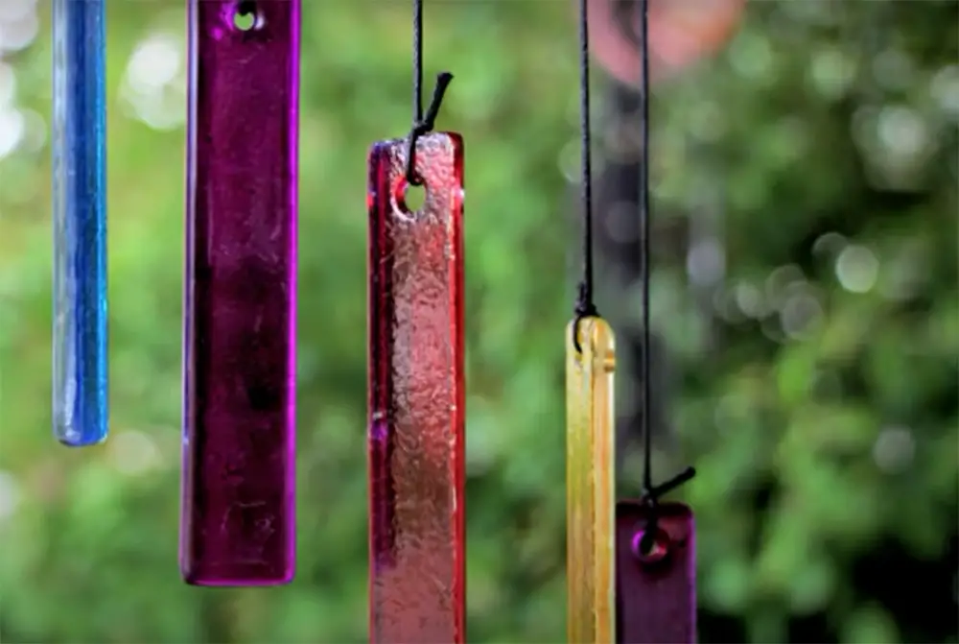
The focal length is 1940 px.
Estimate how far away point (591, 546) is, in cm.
50.7
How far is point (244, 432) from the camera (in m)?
0.479
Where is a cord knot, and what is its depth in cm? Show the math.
Location: (425, 125)
Edges: (407, 181), (445, 72)
Apparent size = sqrt((445 - 407)^2 + (181 - 72)^2) = 115 px
Real size: about 2.9 cm
Distance from the camera = focal length * real size / apparent size = 1940 * 2.9 / 115 = 48.9 cm
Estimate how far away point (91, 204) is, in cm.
49.7
